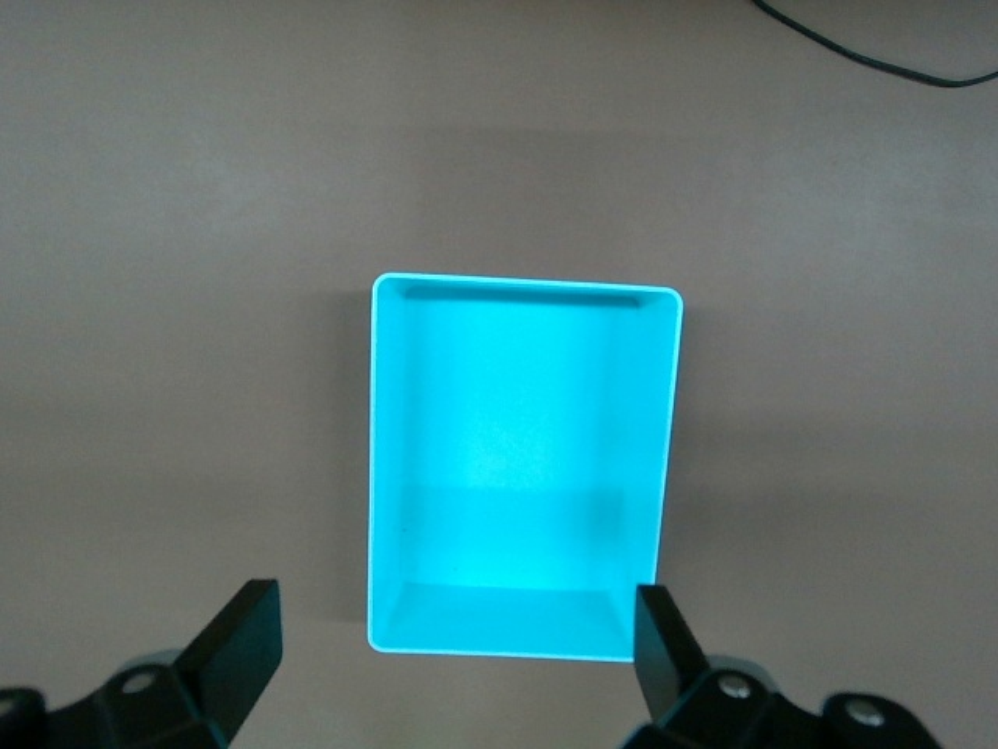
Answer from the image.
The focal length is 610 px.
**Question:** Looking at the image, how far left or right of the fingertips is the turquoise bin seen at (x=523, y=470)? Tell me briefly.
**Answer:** Estimate: 3.3 centimetres to the right.

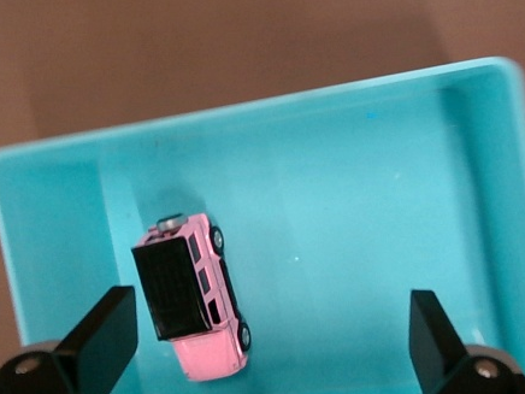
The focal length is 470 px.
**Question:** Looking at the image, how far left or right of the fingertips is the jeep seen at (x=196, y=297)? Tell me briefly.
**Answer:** Estimate: 6.0 centimetres to the left.

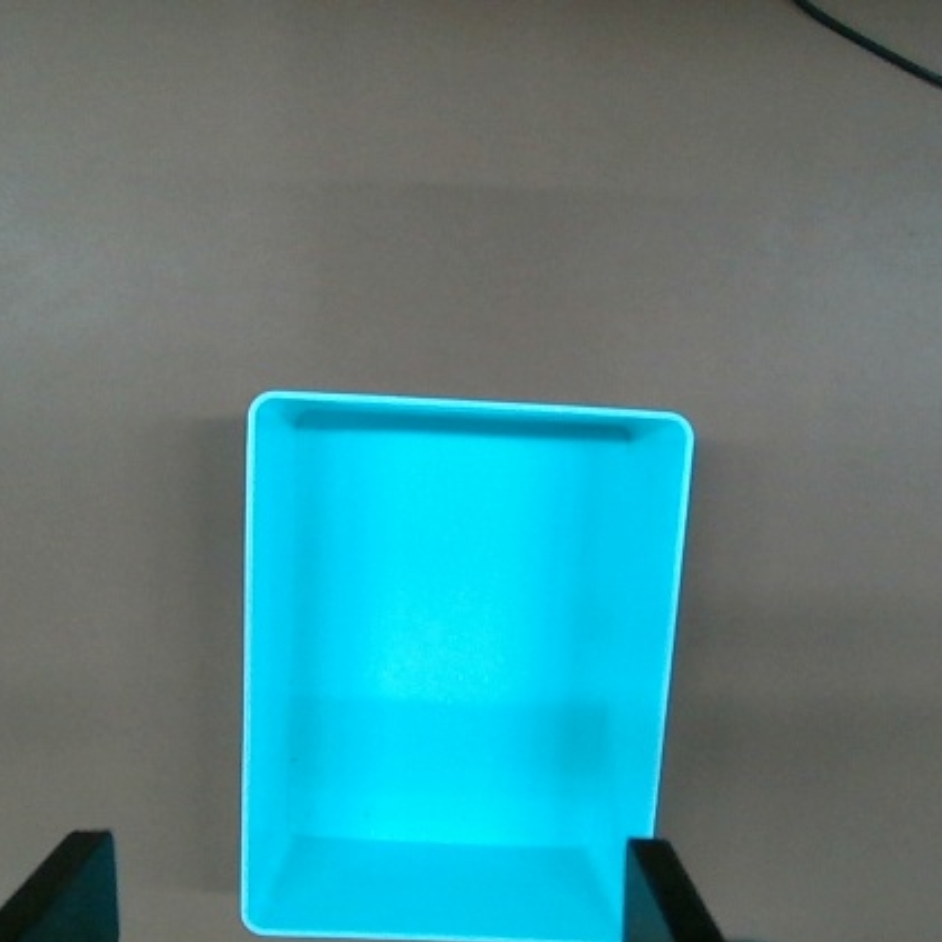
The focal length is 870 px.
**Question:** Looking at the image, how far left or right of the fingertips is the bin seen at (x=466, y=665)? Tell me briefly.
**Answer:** Estimate: 3.4 centimetres to the right.

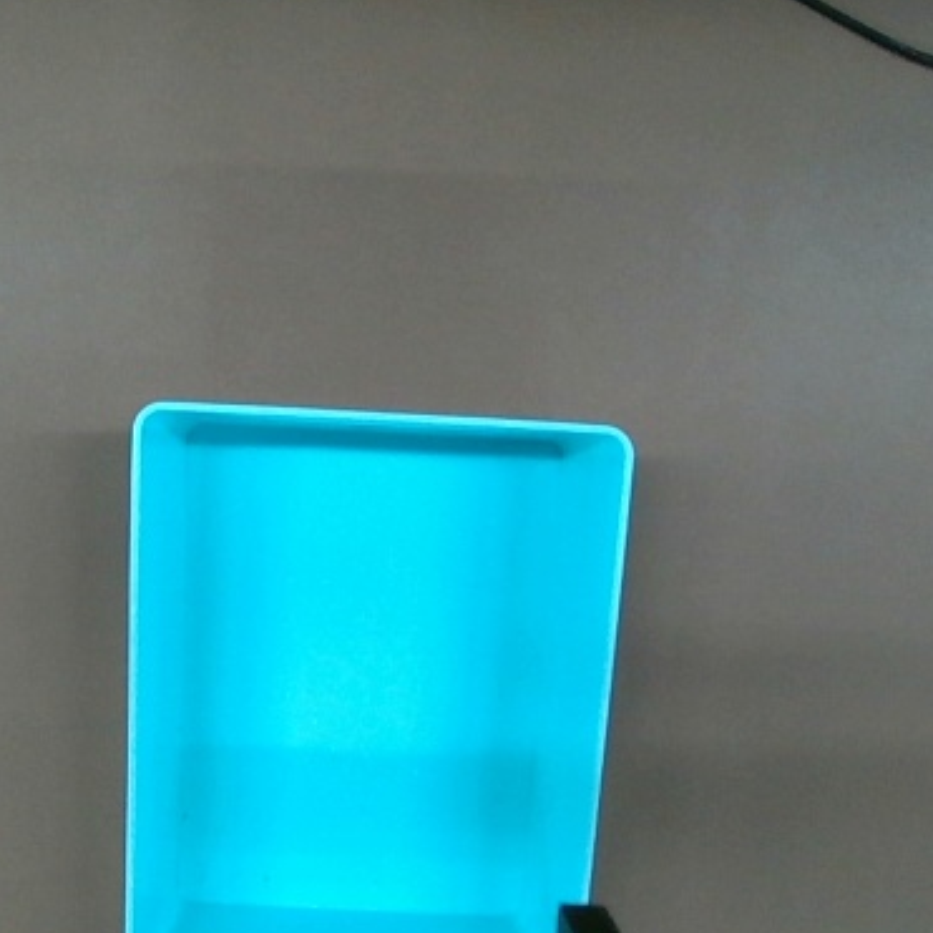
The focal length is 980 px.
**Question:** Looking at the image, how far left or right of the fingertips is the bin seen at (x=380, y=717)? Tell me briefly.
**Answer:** Estimate: 3.6 centimetres to the right.

